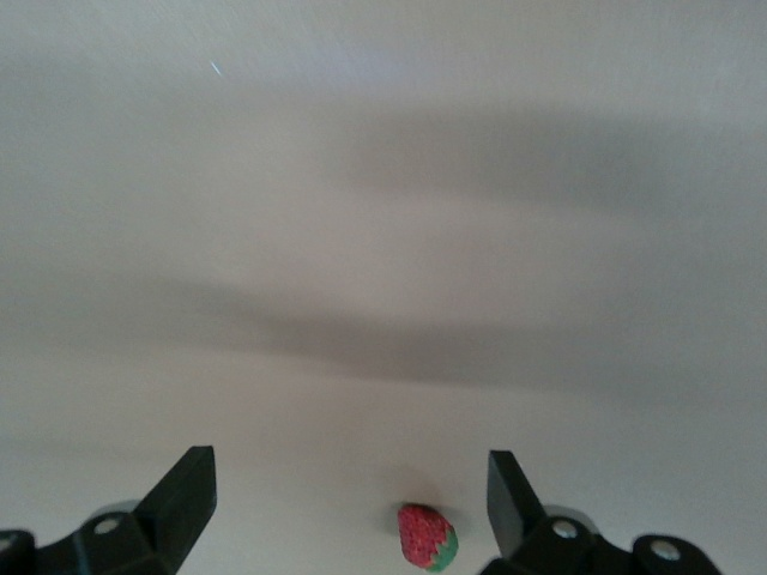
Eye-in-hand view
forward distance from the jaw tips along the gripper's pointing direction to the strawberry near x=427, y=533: 3.8 inches
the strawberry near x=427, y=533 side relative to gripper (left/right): right
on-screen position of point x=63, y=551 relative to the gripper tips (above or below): below
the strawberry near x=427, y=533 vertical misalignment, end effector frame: down 3.7 inches
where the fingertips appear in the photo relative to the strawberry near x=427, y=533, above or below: above
